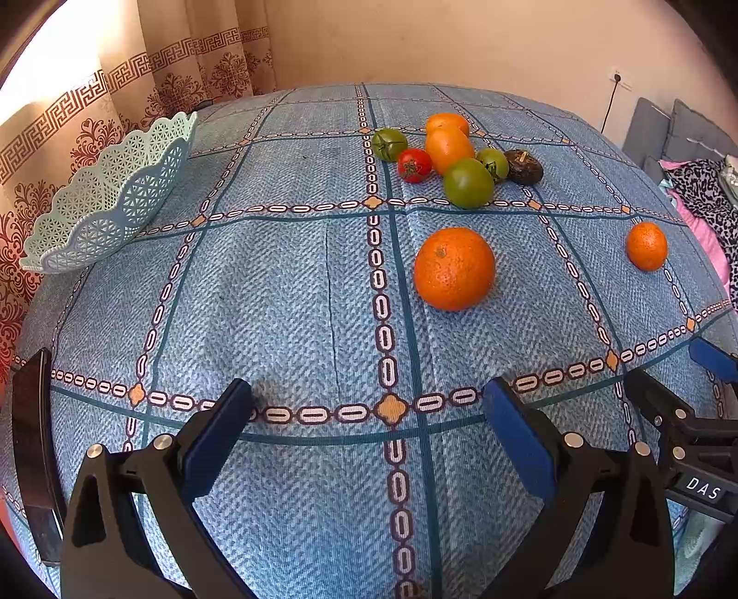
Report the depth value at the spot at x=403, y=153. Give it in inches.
7.2 inches.
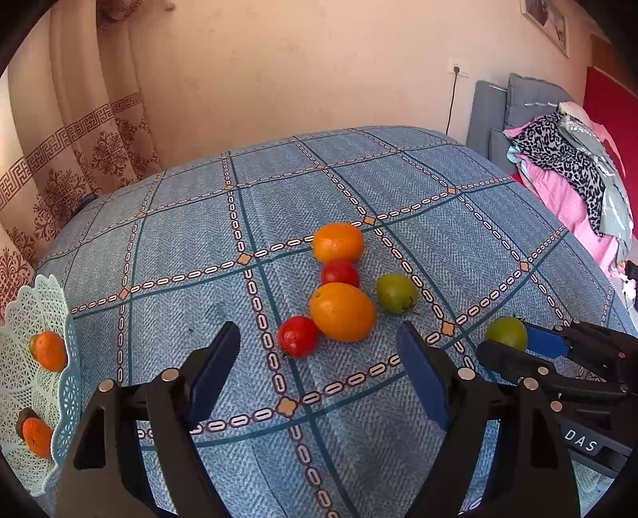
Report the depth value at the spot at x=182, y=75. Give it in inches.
24.6 inches.
